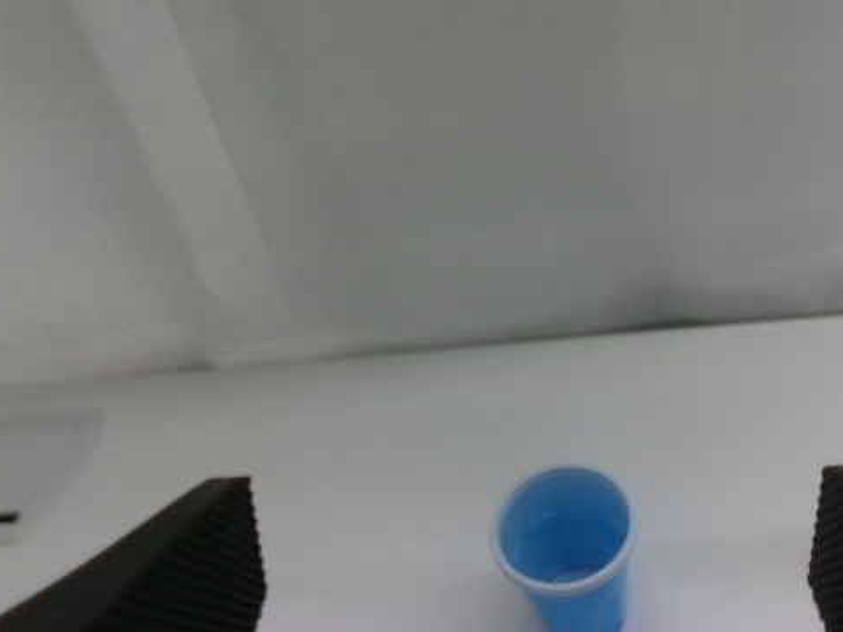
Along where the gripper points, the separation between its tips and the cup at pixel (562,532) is 26.9 cm.
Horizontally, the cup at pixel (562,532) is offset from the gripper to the right.
